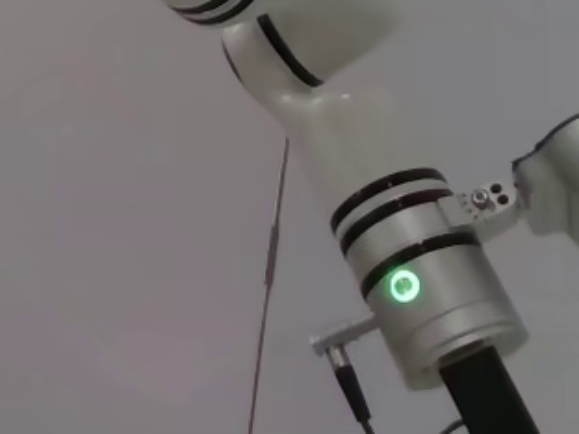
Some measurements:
### Estimate, in the real 3D scene, the distance from the surface at (114, 78) to the surface at (4, 368). I need it in inches. No need to be exact. Leave out the unit.
8

### Estimate, in the real 3D scene, the distance from the surface at (167, 206) to the surface at (333, 408). I need it in inches. No need to be exact. Leave out the unit.
7

### Estimate, in the real 3D scene, the distance from the surface at (110, 412) to the surface at (23, 214). I need it in inches. No need to be exact. Leave out the unit.
6

### How far away does the surface at (110, 412) sit from the point where this was shot? I need it in inches. No need to be exact. Leave out the unit.
30

### Let me know the depth of the surface at (4, 368). I need it in inches. No need to be exact. Leave out the unit.
30

### Depth reading at the surface at (114, 78)? I need it in inches. No need to be exact. Leave out the unit.
29

